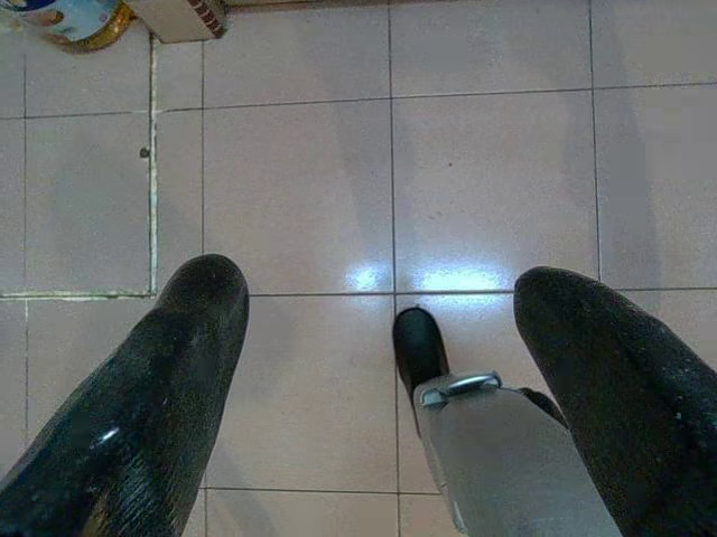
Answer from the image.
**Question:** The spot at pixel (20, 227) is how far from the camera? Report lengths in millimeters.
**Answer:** 701mm.

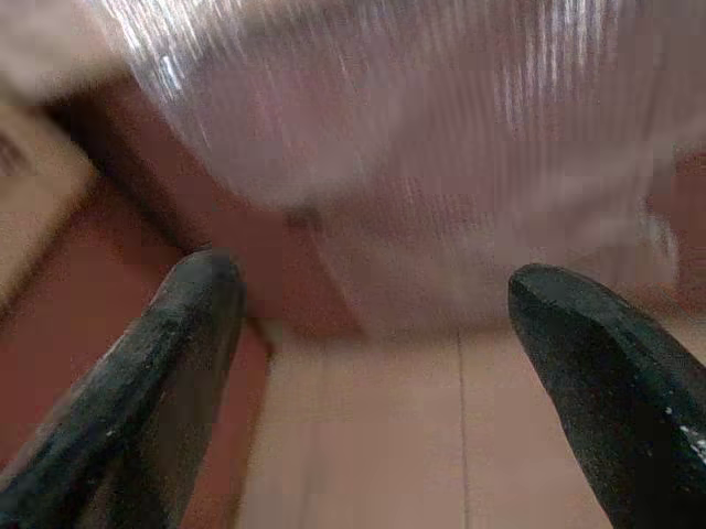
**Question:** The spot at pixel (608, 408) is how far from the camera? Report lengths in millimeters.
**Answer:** 69mm.

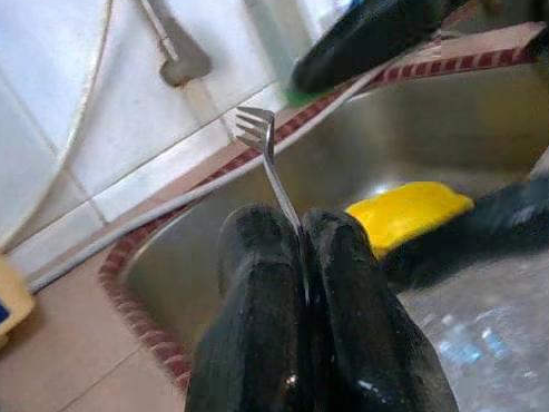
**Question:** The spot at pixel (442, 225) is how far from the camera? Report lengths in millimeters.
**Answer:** 131mm.

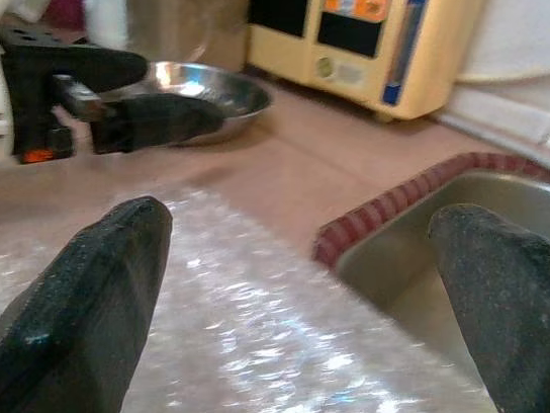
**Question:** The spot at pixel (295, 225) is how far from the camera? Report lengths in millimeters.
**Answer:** 250mm.

